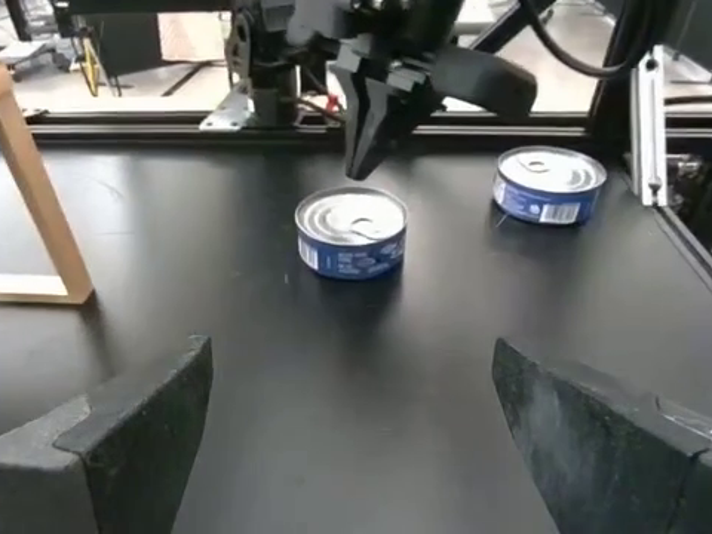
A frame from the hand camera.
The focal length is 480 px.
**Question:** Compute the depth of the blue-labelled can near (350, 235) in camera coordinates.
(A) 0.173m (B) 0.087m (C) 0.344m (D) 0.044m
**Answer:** (C)

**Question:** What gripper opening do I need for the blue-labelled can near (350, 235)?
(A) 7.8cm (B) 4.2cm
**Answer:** (A)

